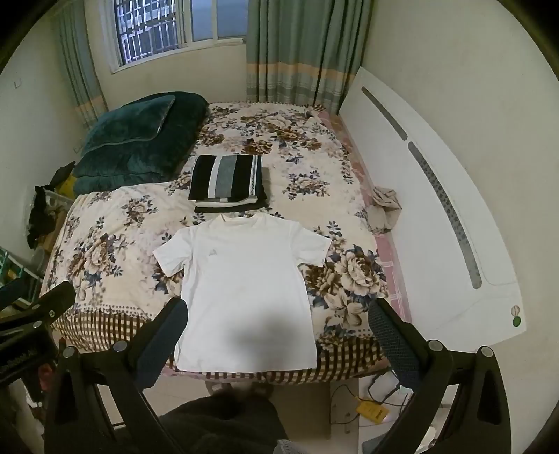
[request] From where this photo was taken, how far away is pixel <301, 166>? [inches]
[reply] About 41.0 inches.
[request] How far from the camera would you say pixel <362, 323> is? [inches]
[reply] About 26.6 inches.
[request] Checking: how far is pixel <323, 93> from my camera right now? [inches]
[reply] About 55.8 inches.
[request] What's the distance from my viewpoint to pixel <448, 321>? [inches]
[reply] About 20.4 inches.
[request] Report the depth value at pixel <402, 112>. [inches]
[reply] About 31.6 inches.
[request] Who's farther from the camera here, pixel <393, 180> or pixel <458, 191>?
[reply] Pixel <393, 180>.
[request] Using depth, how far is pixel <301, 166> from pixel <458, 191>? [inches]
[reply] About 29.2 inches.
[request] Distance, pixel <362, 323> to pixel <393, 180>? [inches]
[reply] About 25.9 inches.
